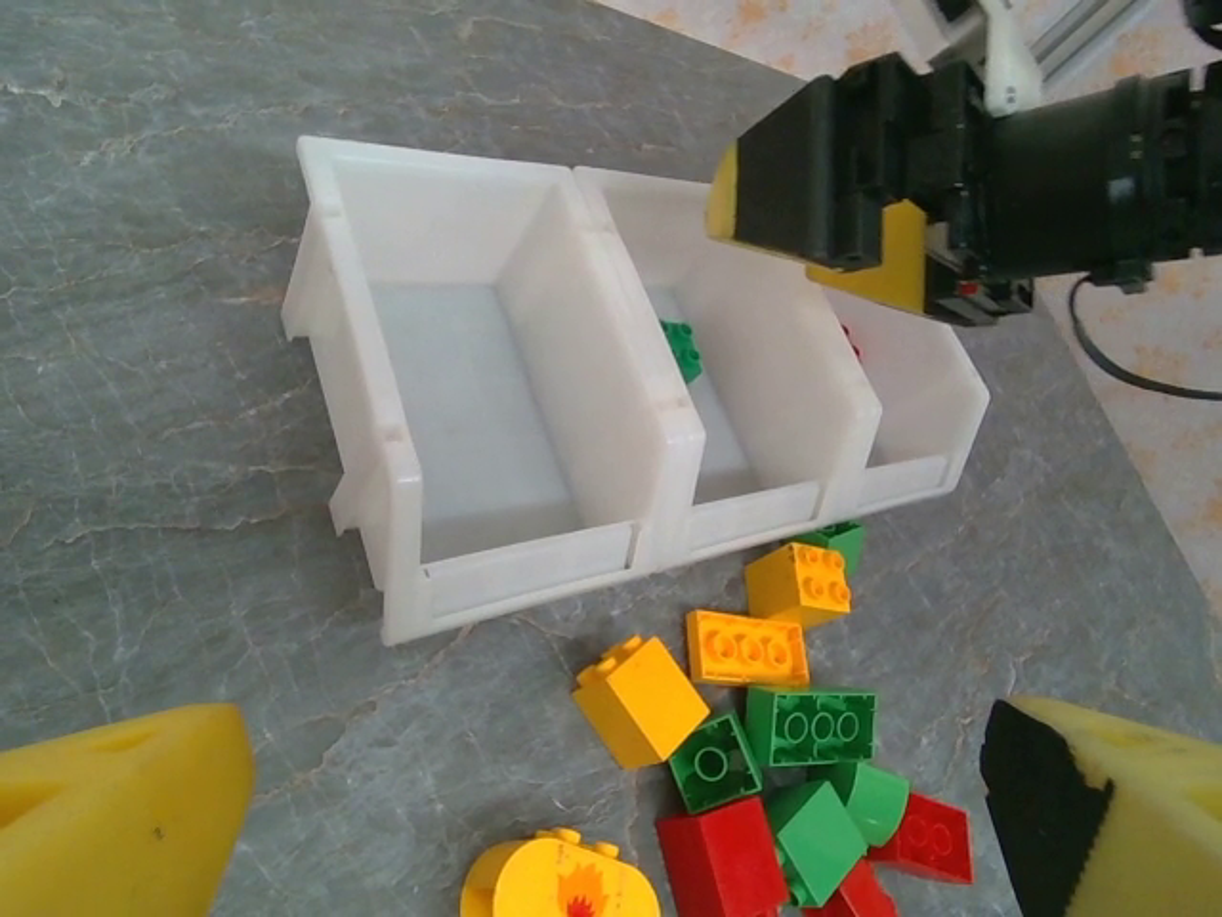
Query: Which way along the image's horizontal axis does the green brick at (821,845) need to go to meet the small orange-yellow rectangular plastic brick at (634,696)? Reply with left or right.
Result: left
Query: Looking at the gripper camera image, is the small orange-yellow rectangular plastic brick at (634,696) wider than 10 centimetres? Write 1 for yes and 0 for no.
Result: 0
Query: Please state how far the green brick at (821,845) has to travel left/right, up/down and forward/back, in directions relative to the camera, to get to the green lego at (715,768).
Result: 4.2 centimetres left, then 2.8 centimetres up, then 0.9 centimetres forward
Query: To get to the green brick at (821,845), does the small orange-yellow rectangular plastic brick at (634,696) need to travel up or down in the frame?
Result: down
